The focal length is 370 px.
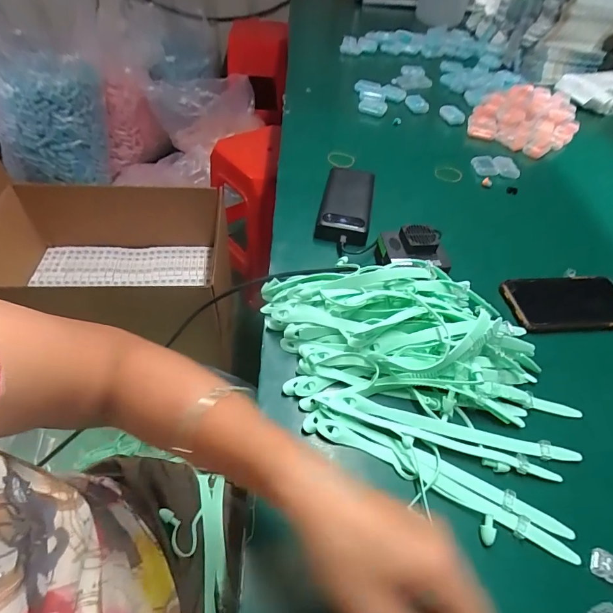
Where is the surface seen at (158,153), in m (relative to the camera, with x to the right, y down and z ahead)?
(-0.734, -0.751, 1.888)

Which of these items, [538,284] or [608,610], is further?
[538,284]

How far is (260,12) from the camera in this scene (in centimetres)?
181.1

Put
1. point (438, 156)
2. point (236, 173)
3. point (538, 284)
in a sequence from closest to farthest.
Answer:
point (538, 284), point (438, 156), point (236, 173)

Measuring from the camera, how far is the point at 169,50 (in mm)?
1908

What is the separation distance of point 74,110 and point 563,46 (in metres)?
1.731

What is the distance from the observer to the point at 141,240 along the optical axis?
1.095 metres

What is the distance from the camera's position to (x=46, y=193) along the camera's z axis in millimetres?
1000

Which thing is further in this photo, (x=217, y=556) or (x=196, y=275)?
(x=196, y=275)

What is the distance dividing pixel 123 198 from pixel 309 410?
88.4 cm

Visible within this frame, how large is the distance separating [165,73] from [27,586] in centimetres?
227.2

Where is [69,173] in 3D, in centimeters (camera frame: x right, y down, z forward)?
(-103.8, -57.8, 167.1)

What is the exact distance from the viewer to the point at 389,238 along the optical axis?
0.487 m

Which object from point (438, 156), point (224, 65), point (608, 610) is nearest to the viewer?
point (608, 610)

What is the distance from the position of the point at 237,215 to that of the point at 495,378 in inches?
47.35

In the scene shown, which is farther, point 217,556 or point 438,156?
point 438,156

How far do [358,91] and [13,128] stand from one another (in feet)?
5.045

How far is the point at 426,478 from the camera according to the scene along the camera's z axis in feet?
1.031

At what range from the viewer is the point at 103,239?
109.6 cm

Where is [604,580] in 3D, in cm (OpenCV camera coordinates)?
(23.1, 21.3, 28.1)

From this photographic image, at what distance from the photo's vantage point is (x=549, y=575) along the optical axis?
29.3 centimetres

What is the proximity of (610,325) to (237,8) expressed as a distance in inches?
93.13

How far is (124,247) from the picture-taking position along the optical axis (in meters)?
1.105
